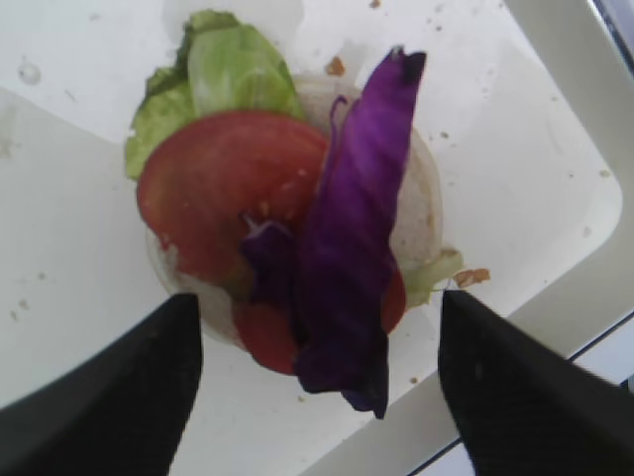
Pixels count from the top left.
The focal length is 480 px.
1. Along the viewing direction, how far away is the point at (57, 155)?
Depth: 0.145 metres.
2. Please identify which of the point at (42, 176) and the point at (509, 421) is nearest the camera.
The point at (509, 421) is closer.
3. How far away from the viewer does the point at (203, 254) sit?
Looks like 0.133 metres.
4. Please determine whether the point at (45, 360) is closer to the camera than the point at (261, 345). (Y/N)
N
5. What is the distance between the camera and the point at (171, 350)?
Roughly 0.093 metres.
6. Give me the direct distance from the point at (509, 421) to the point at (203, 254).
My estimate is 0.086 metres.
